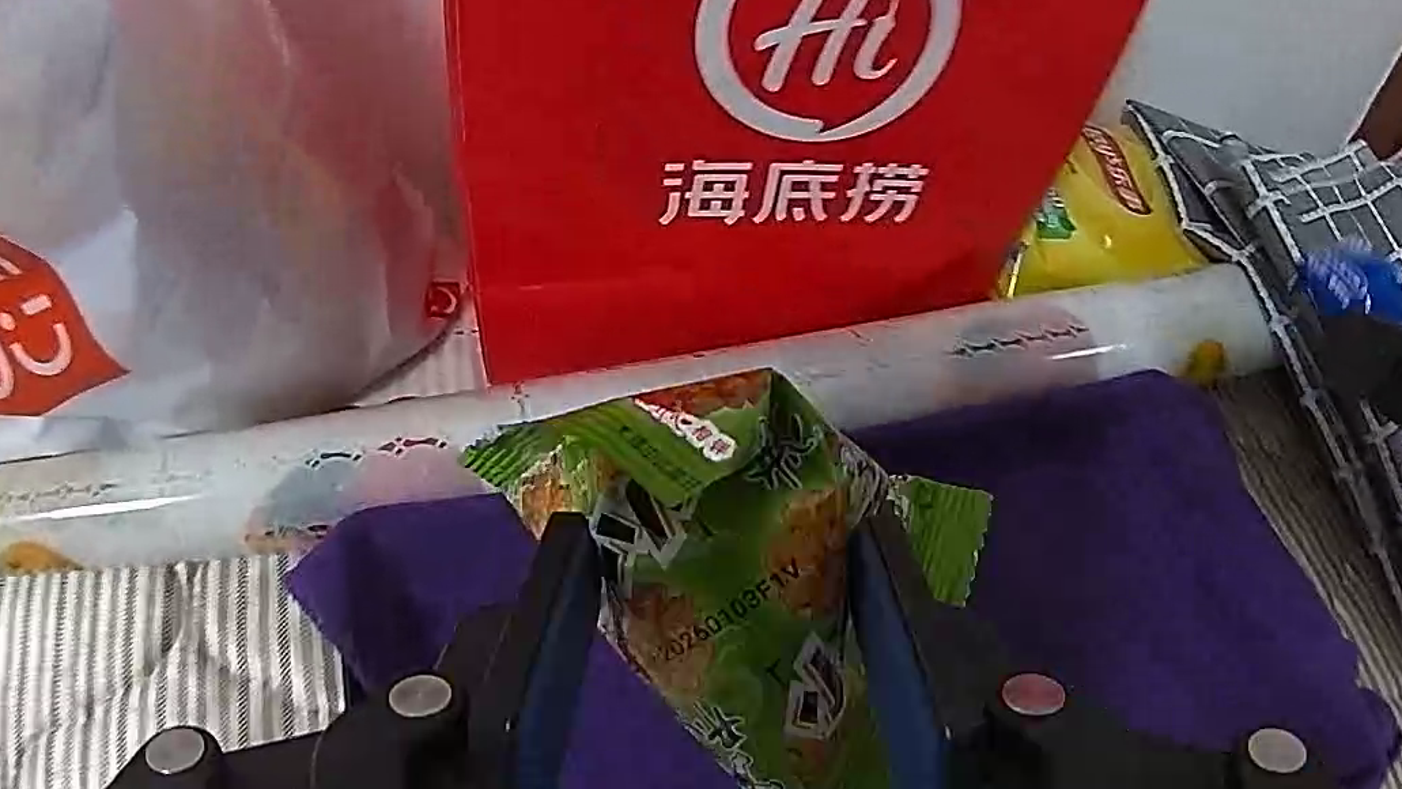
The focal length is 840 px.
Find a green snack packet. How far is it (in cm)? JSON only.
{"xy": [718, 499], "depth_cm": 11.0}
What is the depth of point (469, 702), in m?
0.075
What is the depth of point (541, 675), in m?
0.082
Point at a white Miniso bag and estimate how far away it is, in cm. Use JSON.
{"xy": [53, 138], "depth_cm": 15.0}
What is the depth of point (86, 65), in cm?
14.8
